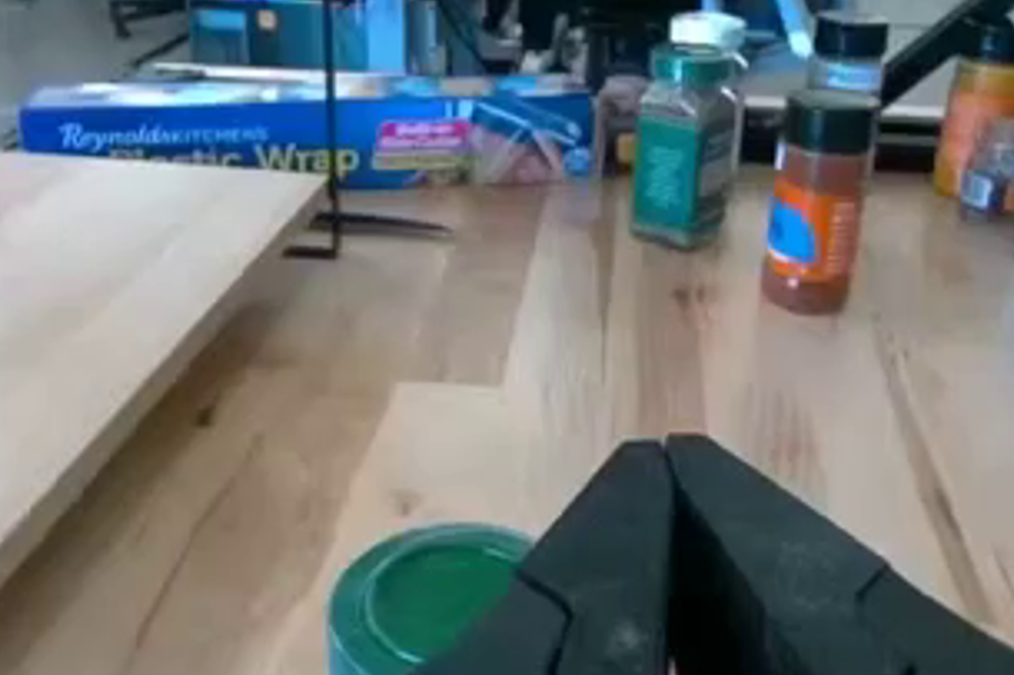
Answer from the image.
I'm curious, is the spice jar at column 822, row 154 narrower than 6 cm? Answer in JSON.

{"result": true}

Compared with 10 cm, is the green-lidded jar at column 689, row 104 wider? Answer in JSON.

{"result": false}

